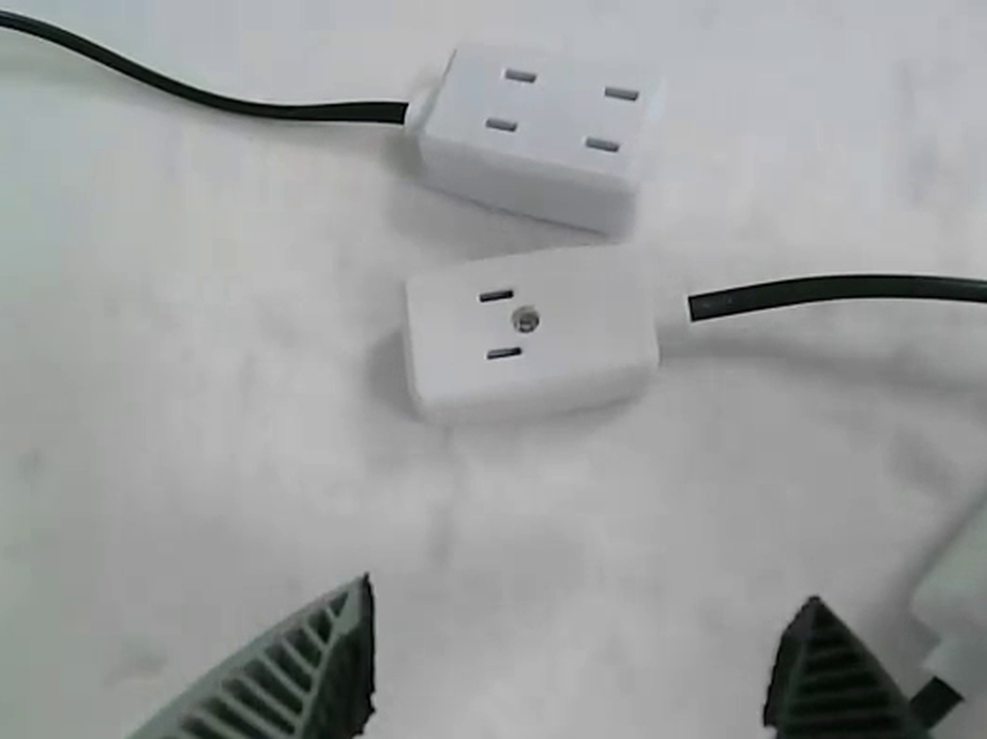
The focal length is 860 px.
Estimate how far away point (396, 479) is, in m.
0.167
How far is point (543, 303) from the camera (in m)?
0.159
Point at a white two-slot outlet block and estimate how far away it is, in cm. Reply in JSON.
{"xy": [528, 339], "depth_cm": 15.8}
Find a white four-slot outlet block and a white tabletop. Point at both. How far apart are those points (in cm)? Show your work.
White four-slot outlet block: at (537, 129), depth ≈ 16.4 cm
White tabletop: at (104, 475), depth ≈ 17.8 cm
Offset across the image ≈ 11.0 cm
Depth offset = 17.8 - 16.4 = 1.4 cm
Straight-line distance = sqrt(offset across the image^2 + depth offset^2) = sqrt(11.0^2 + 1.4^2) = 11.1 cm
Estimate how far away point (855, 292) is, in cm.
15.5
